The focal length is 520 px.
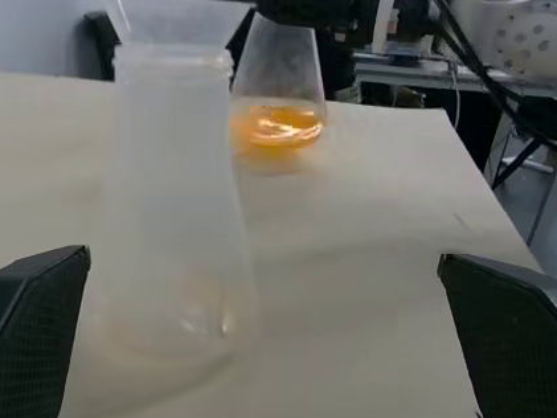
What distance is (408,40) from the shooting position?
355mm

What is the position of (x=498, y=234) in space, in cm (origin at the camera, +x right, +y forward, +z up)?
(16.5, 40.9, -2.0)

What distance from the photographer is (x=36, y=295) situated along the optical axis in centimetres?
7.1

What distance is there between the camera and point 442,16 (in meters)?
0.348

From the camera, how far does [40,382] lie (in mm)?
70

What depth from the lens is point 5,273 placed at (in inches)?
2.94

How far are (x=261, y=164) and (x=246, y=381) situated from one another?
0.954 feet

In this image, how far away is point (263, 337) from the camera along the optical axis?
0.256 meters

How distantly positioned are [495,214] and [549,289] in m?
0.390

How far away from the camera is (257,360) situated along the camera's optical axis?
0.241 meters

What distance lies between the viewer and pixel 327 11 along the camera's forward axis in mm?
344

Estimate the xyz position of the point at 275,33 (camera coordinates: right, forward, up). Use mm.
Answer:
(-3, 403, 133)

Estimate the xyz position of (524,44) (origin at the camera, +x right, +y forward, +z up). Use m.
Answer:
(0.155, 0.348, 0.104)

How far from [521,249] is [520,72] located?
0.125 m

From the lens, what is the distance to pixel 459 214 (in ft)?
1.423

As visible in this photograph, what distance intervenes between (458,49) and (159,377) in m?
0.276

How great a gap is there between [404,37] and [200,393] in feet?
0.860
